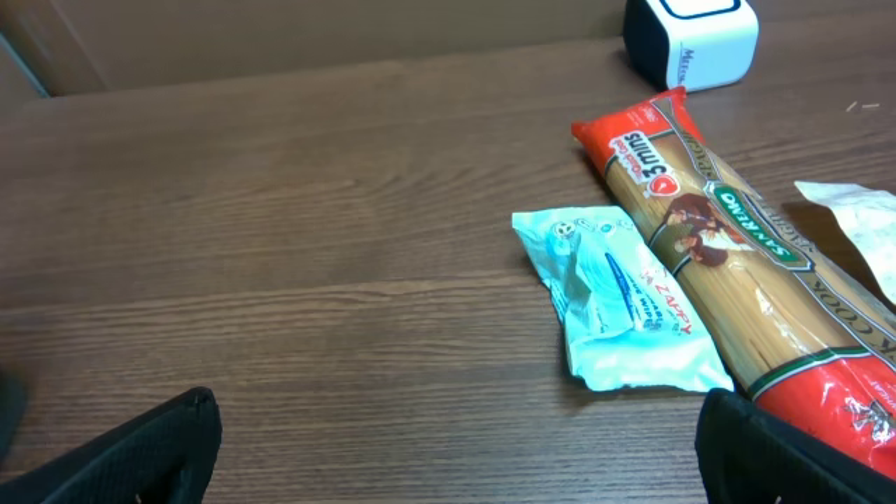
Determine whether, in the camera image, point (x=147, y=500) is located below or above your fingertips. Below.
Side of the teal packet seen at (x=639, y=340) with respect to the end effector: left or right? Right.
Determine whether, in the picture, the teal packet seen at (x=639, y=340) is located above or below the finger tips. Above.
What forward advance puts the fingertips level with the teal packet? Around 12.0 cm.
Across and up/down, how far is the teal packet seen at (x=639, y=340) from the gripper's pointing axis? Right: 9.8 cm, then down: 7.1 cm.
